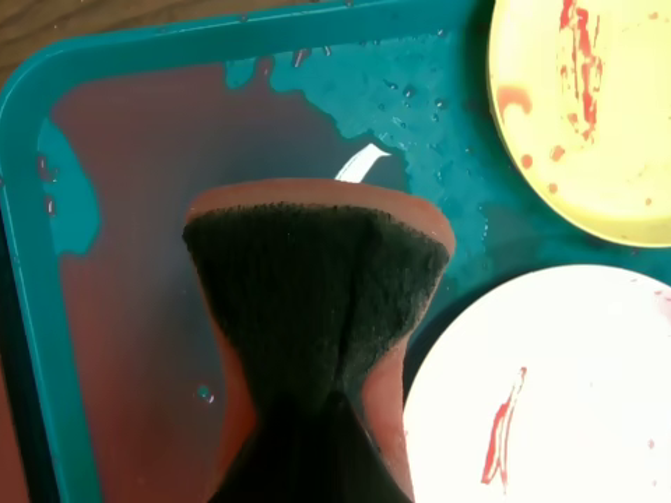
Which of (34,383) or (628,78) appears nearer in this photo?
(34,383)

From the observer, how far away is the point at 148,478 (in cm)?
22.4

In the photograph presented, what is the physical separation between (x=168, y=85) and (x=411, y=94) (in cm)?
12.2

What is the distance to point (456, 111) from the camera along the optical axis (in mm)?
238

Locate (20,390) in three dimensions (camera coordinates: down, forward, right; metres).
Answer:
(0.065, 0.201, -0.146)

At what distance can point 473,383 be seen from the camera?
9.54 inches

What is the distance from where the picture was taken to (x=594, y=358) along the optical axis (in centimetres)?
24.7

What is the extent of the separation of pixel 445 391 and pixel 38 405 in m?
0.202

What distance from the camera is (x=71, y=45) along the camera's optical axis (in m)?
0.199

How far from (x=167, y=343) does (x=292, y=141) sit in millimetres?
119

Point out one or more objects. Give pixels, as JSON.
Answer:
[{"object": "sponge", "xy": [316, 280]}]

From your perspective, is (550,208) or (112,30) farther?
(550,208)

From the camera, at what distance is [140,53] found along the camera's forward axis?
0.686ft

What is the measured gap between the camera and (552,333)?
0.798ft

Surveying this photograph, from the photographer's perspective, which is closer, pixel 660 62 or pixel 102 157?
pixel 102 157

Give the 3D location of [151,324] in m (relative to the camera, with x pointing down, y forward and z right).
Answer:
(0.037, 0.222, -0.092)

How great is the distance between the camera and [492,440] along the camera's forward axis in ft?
0.800

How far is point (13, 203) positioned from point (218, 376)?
0.417ft
